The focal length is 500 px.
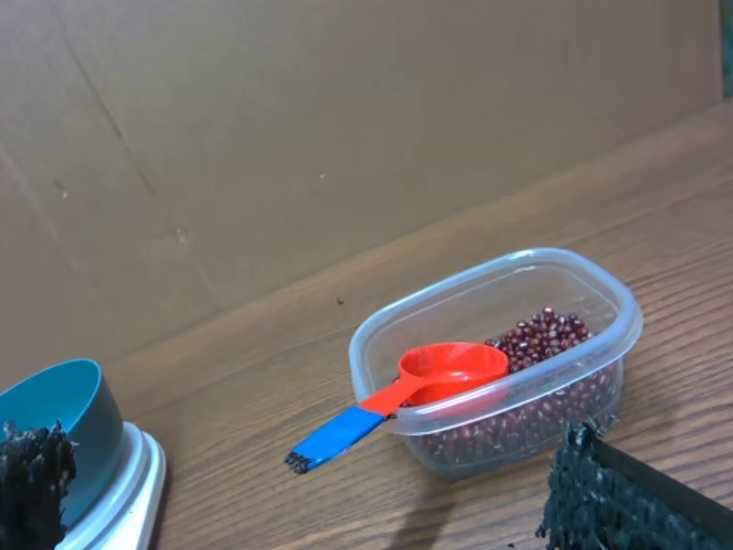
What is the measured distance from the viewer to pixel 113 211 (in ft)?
1.873

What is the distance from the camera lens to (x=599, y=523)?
0.284 ft

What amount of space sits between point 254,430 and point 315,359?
8.8cm

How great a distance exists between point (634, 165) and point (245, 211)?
0.437 metres

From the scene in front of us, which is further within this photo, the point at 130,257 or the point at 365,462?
the point at 130,257

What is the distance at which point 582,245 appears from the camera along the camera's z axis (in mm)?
465

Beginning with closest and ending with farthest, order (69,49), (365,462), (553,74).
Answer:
(365,462)
(69,49)
(553,74)

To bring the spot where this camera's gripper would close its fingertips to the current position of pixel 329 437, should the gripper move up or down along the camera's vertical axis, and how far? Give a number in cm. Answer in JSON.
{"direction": "down", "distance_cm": 4.2}

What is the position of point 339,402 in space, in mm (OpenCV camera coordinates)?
(-22, 102, 398)

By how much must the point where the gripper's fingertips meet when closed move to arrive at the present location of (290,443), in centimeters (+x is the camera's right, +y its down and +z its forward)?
(-4.9, 9.5, 28.2)

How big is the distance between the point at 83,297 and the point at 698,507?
67.5 centimetres

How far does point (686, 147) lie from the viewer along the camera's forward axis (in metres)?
0.553

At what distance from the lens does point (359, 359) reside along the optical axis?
312 millimetres

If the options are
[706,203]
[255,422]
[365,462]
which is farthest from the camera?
[706,203]

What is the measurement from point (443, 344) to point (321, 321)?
0.210 meters

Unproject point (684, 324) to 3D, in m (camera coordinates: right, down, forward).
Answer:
(0.205, 0.032, 0.342)

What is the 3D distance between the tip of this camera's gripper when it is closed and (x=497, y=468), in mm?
228

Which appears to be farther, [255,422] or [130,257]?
[130,257]

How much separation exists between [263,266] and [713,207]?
0.460 m

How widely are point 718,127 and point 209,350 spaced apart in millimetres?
607

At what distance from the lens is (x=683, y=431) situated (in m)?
0.279

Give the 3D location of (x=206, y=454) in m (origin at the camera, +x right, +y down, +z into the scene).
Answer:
(-0.133, 0.150, 0.401)

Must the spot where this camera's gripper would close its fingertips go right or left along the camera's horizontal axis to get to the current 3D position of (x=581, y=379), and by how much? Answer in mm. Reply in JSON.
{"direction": "right", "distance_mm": 114}

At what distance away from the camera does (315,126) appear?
0.564 metres

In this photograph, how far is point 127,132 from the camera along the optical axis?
0.539 m

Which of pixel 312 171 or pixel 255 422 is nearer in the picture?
pixel 255 422

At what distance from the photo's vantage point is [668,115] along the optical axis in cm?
61.5
